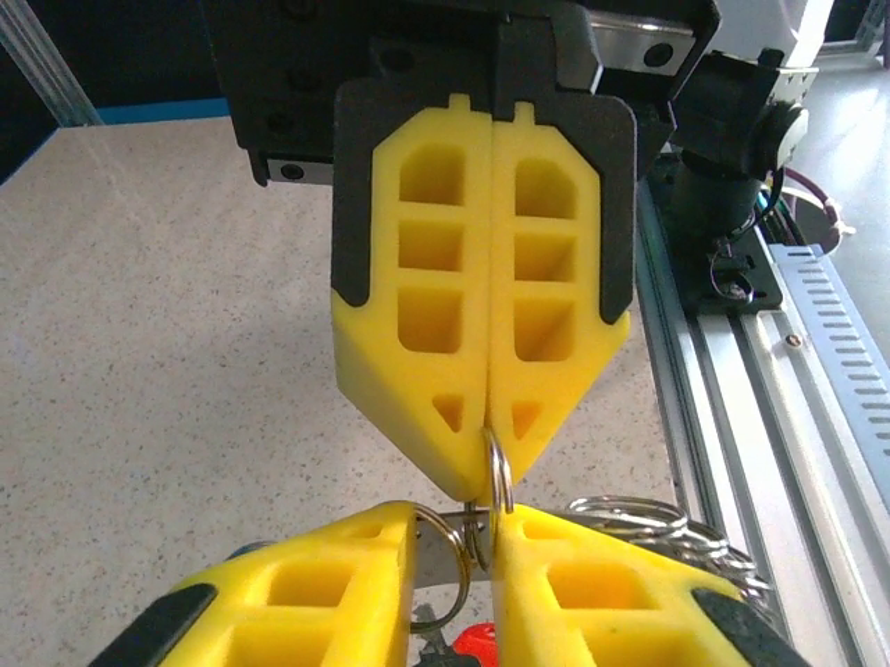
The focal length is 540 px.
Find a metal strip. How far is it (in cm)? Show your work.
Location: (25, 40)
Opposite edges: (27, 78), (61, 57)
Size in pixels = sqrt((61 - 27)**2 + (78 - 57)**2) = 40 px
Actual size ~ 5.2 cm
Distance from the camera = focal length * actual size / size in pixels = 540 * 5.2 / 40 = 70.2 cm
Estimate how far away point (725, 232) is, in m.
0.42
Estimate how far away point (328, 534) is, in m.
0.08
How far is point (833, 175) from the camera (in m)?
0.48
